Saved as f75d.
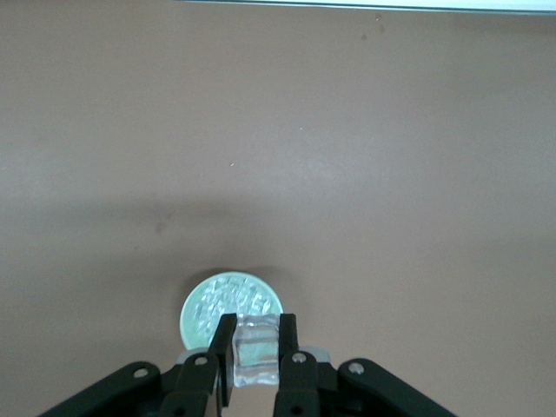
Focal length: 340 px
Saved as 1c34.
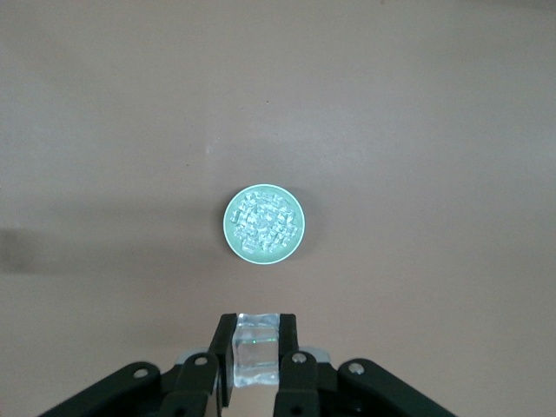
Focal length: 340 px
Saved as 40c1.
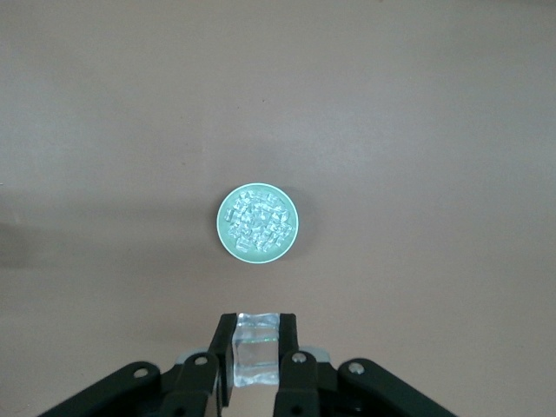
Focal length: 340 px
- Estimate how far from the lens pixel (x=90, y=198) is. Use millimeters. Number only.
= 595
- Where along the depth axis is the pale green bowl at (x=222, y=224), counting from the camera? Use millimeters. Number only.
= 570
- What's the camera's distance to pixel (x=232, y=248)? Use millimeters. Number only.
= 576
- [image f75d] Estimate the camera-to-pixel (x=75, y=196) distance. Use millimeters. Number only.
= 462
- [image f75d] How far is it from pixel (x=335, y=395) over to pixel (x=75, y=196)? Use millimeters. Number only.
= 473
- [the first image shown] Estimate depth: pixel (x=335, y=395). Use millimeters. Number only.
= 105
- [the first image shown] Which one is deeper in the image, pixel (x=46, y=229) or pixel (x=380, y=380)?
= pixel (x=46, y=229)
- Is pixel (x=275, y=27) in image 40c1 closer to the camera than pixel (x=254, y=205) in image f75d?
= No
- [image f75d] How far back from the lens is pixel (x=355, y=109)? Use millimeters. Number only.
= 481
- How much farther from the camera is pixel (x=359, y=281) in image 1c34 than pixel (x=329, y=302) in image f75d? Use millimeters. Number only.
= 135
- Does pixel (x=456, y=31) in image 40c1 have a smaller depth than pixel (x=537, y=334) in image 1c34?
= Yes
